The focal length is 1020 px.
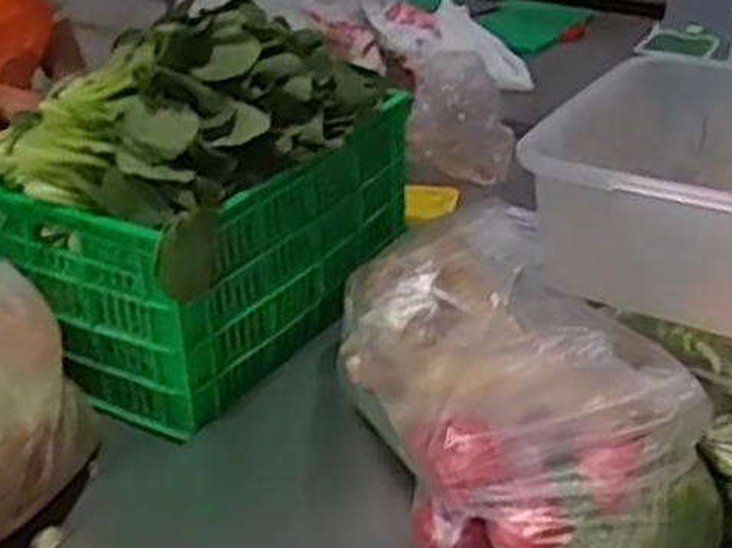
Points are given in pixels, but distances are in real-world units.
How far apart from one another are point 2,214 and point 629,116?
2.206ft

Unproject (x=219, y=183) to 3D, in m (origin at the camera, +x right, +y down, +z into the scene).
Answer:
(-0.149, -0.092, 1.035)

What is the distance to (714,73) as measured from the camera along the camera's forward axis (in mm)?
947

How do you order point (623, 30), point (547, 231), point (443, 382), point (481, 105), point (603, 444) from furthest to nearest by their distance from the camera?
point (623, 30), point (481, 105), point (547, 231), point (443, 382), point (603, 444)

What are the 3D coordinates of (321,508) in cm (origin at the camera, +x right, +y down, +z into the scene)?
(-4.4, 23.0, 100.2)

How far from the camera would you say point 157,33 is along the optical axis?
3.569 feet

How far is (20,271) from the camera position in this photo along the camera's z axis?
43.69 inches

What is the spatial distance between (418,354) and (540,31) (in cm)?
152.5

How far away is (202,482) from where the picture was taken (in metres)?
1.030

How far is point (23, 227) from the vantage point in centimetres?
109.1

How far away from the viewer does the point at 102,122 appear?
1072 mm

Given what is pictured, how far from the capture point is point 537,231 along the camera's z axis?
101.3cm

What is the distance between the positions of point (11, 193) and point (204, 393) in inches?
11.52

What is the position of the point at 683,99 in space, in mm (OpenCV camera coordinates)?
(315, -174, 999)

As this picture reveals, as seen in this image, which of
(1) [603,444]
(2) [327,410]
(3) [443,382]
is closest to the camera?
(1) [603,444]

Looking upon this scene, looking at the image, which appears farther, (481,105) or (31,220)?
(481,105)

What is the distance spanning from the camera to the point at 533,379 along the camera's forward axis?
2.703ft

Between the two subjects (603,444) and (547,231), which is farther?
(547,231)

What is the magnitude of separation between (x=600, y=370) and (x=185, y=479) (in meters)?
0.466

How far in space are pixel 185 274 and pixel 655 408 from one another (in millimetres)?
462

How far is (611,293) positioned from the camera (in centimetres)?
85.1

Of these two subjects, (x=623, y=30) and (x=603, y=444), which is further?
(x=623, y=30)

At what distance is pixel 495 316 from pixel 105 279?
1.318 ft
